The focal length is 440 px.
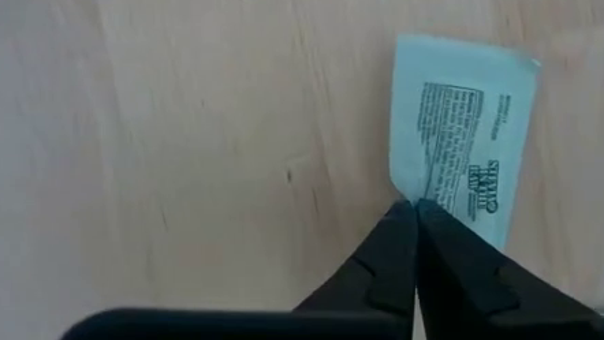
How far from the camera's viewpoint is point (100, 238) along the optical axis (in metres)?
0.102

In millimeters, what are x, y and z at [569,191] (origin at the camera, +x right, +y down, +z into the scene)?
(58, 5, 89)

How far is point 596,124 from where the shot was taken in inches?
3.40

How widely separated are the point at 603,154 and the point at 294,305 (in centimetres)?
7.5

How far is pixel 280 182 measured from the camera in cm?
9.6

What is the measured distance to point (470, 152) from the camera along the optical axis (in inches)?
3.54

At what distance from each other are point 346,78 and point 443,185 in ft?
0.100

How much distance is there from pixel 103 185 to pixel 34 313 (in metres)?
0.033

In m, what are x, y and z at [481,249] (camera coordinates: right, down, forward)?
(0.031, 0.014, 0.075)

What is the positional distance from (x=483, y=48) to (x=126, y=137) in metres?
0.076

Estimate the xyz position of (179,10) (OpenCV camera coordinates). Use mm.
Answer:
(-25, -33, 92)

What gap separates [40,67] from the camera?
9.7 centimetres

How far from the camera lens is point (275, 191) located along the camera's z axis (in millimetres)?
96

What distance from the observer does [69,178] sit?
10.0cm

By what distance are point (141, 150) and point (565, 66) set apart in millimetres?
91

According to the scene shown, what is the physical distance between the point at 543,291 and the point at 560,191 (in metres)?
0.039

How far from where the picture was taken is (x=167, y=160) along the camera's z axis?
0.319 feet

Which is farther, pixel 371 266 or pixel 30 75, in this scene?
pixel 30 75

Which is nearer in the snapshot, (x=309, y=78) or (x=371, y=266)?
(x=371, y=266)

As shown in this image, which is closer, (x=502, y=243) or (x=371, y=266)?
(x=371, y=266)

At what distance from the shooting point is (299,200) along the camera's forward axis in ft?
0.314
